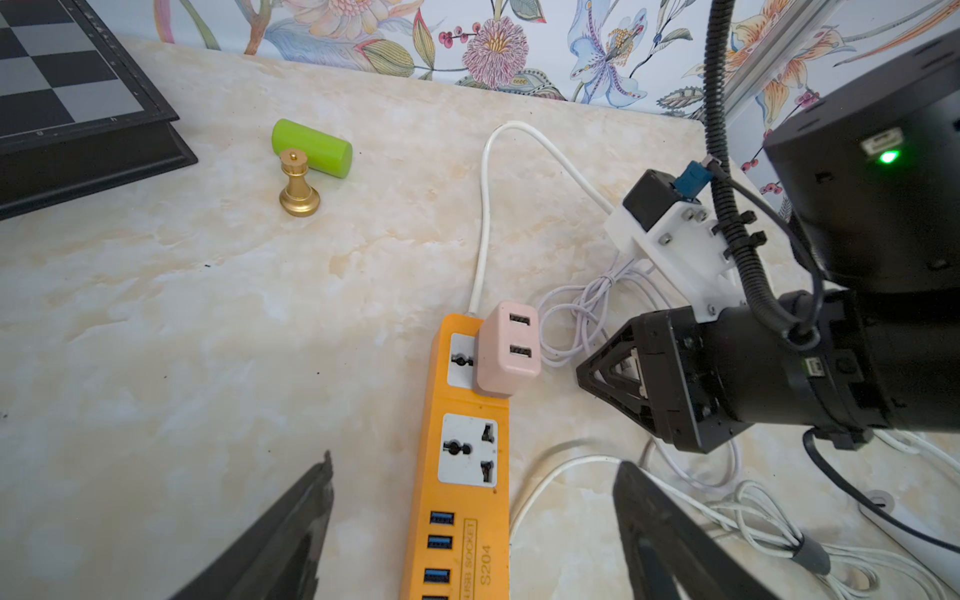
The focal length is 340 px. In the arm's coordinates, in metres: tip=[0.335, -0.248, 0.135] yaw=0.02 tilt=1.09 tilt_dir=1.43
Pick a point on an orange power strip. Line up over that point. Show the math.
Orange power strip: at (468, 405)
Going straight down, the gripper lands at: (422, 506)
Gap right in the image ≈ 0.023 m
Gap up in the image ≈ 0.048 m
Image right, in the arm's axes = (cos(yaw), sin(yaw)) = (cos(0.02), sin(0.02)) = (1.000, 0.020)
Image up, in the arm's axes = (-sin(yaw), cos(yaw)) = (-0.020, 1.000)
Move = gap right · image right + gap up · image up = 0.023 · (1.000, 0.020) + 0.048 · (-0.020, 1.000) = (0.022, 0.048) m
Target = tip + move = (0.335, -0.248) + (0.022, 0.048) = (0.357, -0.200) m
Distance to move = √(0.022² + 0.048²) = 0.053 m
Lined up before moving (within 0.02 m)? 0.053 ≥ 0.02, so no
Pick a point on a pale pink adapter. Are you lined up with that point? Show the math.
Pale pink adapter: at (506, 353)
Going straight down, the gripper lands at: (422, 506)
Gap right in the image ≈ 0.032 m
Gap up in the image ≈ 0.062 m
Image right, in the arm's axes = (cos(yaw), sin(yaw)) = (cos(0.02), sin(0.02)) = (1.000, 0.020)
Image up, in the arm's axes = (-sin(yaw), cos(yaw)) = (-0.020, 1.000)
Move = gap right · image right + gap up · image up = 0.032 · (1.000, 0.020) + 0.062 · (-0.020, 1.000) = (0.031, 0.063) m
Target = tip + move = (0.335, -0.248) + (0.031, 0.063) = (0.366, -0.185) m
Distance to move = √(0.031² + 0.063²) = 0.070 m
Lined up (within 0.02 m)? 0.070 ≥ 0.02, so no
